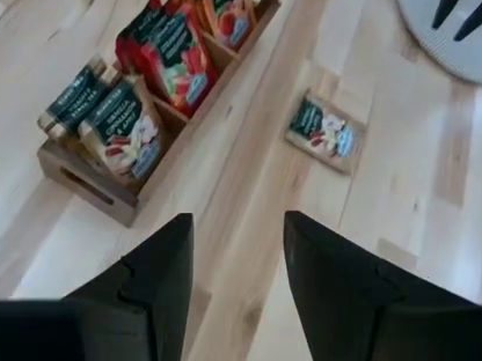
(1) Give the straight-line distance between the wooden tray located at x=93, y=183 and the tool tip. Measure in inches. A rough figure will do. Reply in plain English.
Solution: The Euclidean distance from the gripper fingertips to the wooden tray located at x=93, y=183 is 6 inches.
